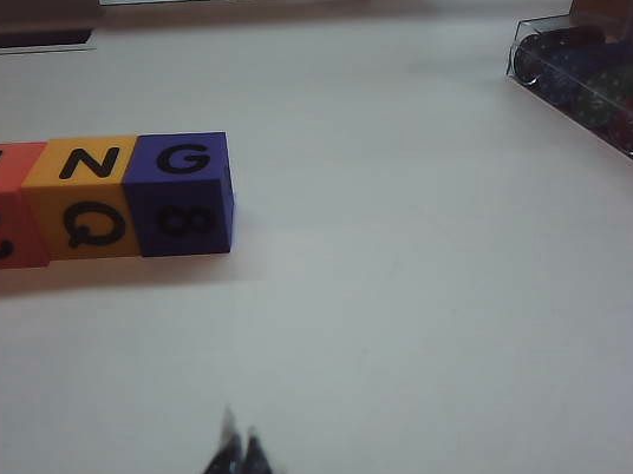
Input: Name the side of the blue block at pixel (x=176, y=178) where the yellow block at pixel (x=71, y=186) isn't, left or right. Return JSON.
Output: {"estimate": "right"}
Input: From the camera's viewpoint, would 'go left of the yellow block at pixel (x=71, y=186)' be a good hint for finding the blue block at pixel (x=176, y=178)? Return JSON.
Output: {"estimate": "no"}
